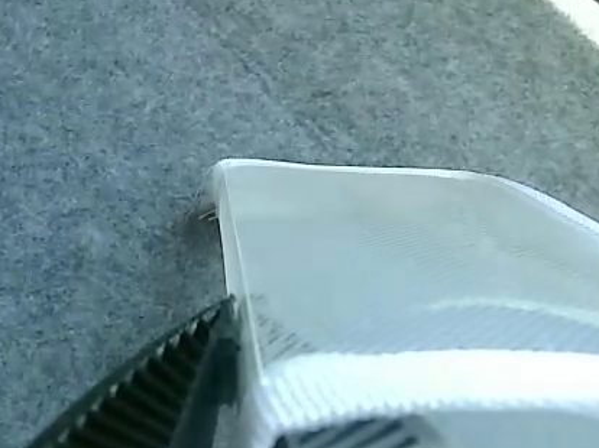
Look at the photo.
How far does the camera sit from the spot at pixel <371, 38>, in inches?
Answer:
About 13.4 in
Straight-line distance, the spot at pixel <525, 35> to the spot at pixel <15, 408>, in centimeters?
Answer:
About 30.5 cm
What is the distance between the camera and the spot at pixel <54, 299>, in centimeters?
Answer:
About 27.4 cm
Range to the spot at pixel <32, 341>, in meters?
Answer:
About 0.266 m
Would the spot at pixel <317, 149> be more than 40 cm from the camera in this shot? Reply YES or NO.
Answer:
NO
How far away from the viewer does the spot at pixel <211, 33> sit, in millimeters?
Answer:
About 333 mm
